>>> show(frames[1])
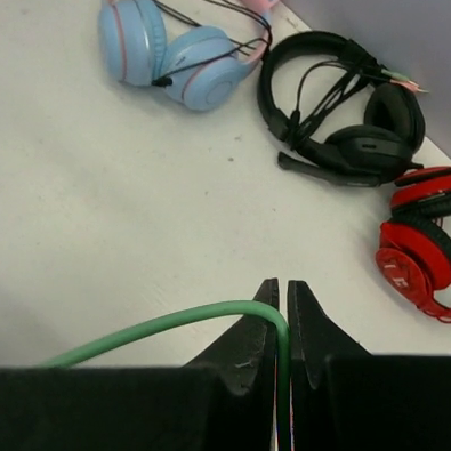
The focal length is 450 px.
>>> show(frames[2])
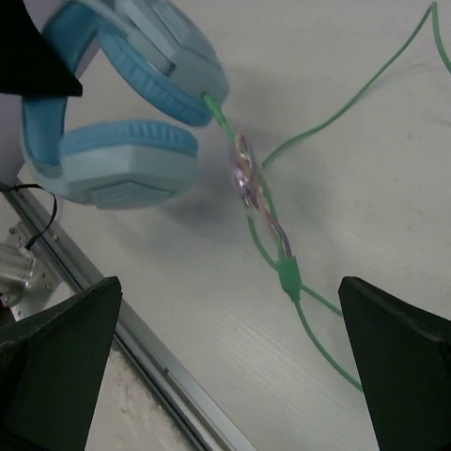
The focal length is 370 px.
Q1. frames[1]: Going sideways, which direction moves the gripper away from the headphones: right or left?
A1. left

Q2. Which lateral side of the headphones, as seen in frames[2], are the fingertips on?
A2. right

